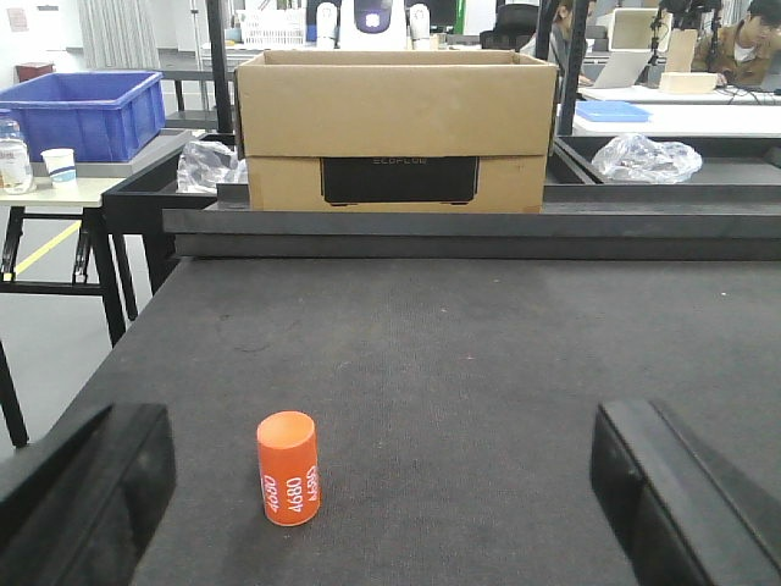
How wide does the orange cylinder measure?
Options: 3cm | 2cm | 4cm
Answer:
4cm
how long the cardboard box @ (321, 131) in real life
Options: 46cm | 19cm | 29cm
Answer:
46cm
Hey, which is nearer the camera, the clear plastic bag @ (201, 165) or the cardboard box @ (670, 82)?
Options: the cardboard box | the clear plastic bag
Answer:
the clear plastic bag
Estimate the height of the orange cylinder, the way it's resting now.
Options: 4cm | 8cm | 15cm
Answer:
8cm
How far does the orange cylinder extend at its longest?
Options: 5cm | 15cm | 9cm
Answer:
9cm
